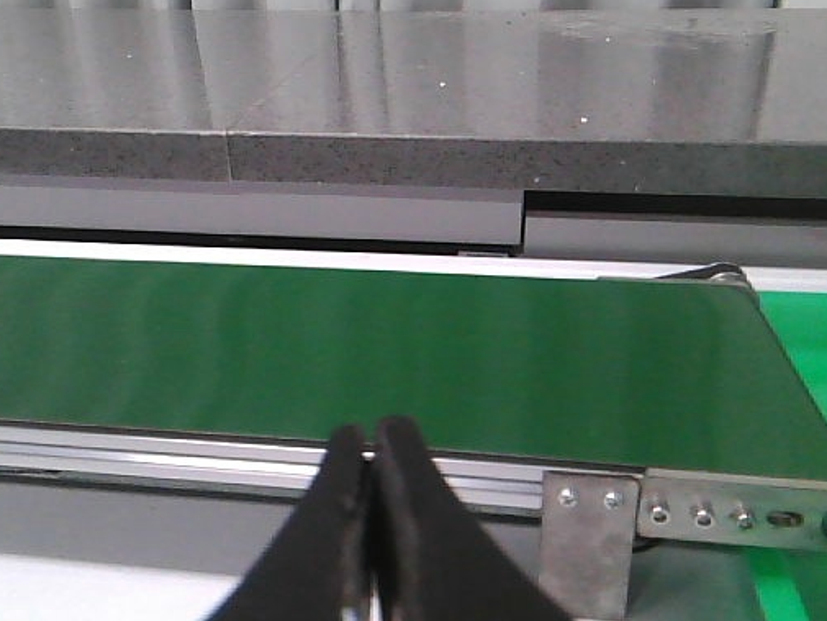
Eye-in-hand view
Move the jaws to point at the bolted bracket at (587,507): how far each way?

Move the gripper 3.0 in to the right and 4.6 in down.

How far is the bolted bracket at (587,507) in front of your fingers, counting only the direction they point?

Around 5.9 in forward.

